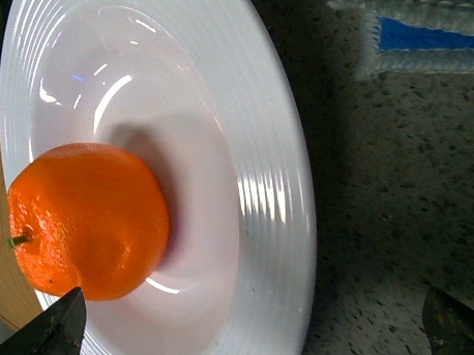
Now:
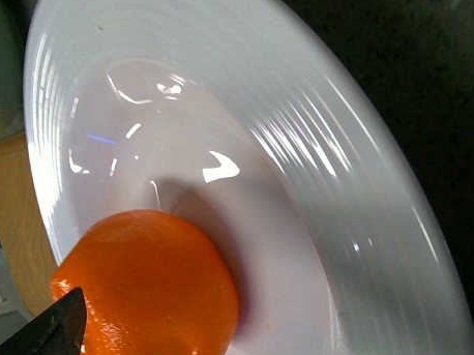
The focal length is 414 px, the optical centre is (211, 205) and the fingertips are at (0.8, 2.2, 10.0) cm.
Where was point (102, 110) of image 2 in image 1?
[77, 46]
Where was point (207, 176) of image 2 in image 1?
[156, 117]
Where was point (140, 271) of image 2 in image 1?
[89, 176]
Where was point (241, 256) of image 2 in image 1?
[175, 187]
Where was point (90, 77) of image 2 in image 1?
[71, 14]
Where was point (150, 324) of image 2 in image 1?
[92, 215]
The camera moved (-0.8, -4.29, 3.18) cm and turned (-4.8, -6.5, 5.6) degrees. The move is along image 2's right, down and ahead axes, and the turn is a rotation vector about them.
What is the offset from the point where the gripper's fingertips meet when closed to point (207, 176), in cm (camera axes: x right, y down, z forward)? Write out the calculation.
Same point in image 1: (156, 117)
Lens distortion: small
With the camera's turn undone = (156, 117) rotated by (4.8, 6.5, -5.6) degrees = (192, 85)
Parallax in y = 85 - 176 = -91 px
Pixels from centre = 85 - 205 = -120 px
Depth = (focal length * move down - pixels from centre * move ahead) / parallax = (414 * (-4.29) - (-120) * 3.18) / (-91) = (-1776.06 - (-381.6)) / (-91) = -1394.46 / (-91) = 15.3 cm
Right of the camera = (x - centre x) * depth / focal length = (207 - 211) * 15.3 / 414 = -0.1 cm
Down from the camera = (y - centre y) * depth / focal length = (176 - 205) * 15.3 / 414 = -1.1 cm
Offset = (right, down, depth) - fingertips = (-0.1, -1.1, 15.3) - (0.8, 2.2, 10.0) = (-0.9, -3.3, 5.3) cm
Would the fingertips close on that exact spot? no
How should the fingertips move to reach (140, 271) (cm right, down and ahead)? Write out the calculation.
Same point in image 1: (89, 176)
Lens distortion: small
With the camera's turn undone = (89, 176) rotated by (4.8, 6.5, -5.6) degrees = (134, 152)
Parallax in y = 152 - 271 = -119 px
Pixels from centre = 152 - 205 = -53 px
Depth = (focal length * move down - pixels from centre * move ahead) / parallax = (414 * (-4.29) - (-53) * 3.18) / (-119) = (-1776.06 - (-168.54)) / (-119) = -1607.52 / (-119) = 13.5 cm
Right of the camera = (x - centre x) * depth / focal length = (140 - 211) * 13.5 / 414 = -2.3 cm
Down from the camera = (y - centre y) * depth / focal length = (271 - 205) * 13.5 / 414 = 2.2 cm
Offset = (right, down, depth) - fingertips = (-2.3, 2.2, 13.5) - (0.8, 2.2, 10.0) = (-3.1, 0.0, 3.5) cm
Would the fingertips close on that exact spot? no
